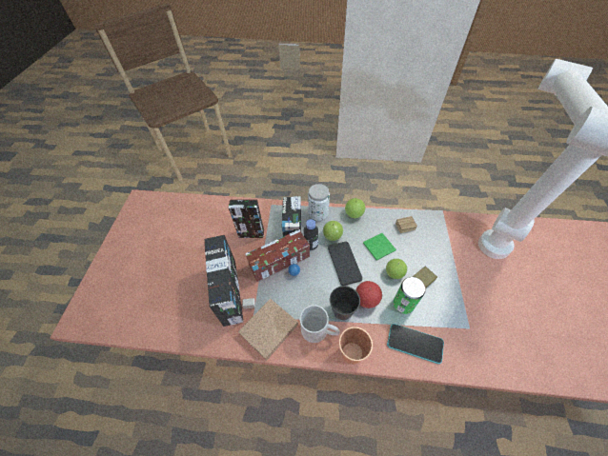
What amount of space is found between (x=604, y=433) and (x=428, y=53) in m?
1.858

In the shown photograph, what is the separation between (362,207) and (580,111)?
2.015 ft

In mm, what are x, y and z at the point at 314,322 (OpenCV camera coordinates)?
(33, 282, 955)

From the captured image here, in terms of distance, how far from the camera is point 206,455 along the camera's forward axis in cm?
130.4

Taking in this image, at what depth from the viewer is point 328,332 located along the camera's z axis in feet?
2.998

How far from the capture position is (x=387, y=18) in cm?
153.4

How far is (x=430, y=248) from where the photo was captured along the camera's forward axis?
1.093m

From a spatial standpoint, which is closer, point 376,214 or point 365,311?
point 365,311

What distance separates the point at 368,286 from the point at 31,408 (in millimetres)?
1600

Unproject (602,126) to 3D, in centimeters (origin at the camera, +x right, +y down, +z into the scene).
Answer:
(56.8, -19.3, 61.2)

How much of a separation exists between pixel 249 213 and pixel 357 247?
0.385 meters

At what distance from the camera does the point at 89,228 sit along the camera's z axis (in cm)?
198.2

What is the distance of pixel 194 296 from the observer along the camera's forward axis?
3.339ft

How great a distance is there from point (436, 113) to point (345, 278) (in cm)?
138.6

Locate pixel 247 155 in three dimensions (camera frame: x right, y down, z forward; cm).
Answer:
(-40.9, -52.0, 232.3)

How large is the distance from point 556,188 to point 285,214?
0.750 meters

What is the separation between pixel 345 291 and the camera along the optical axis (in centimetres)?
95.3

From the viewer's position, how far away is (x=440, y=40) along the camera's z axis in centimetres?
158.6

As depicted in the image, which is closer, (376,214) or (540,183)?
(540,183)

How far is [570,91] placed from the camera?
0.747 m

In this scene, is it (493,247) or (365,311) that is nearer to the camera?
(365,311)
